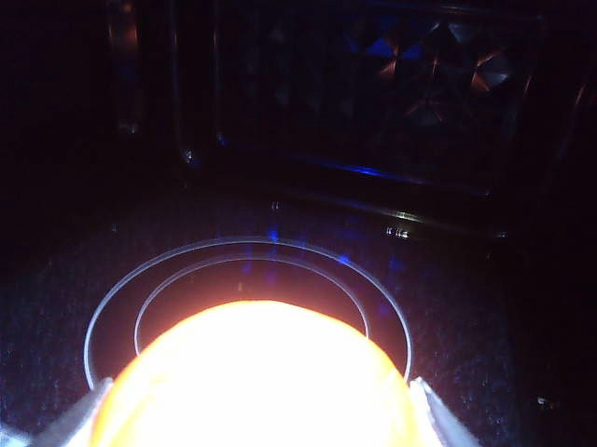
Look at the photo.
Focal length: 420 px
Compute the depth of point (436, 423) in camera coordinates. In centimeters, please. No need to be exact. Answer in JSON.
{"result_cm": 8}
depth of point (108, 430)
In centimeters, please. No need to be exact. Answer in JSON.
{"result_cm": 8}
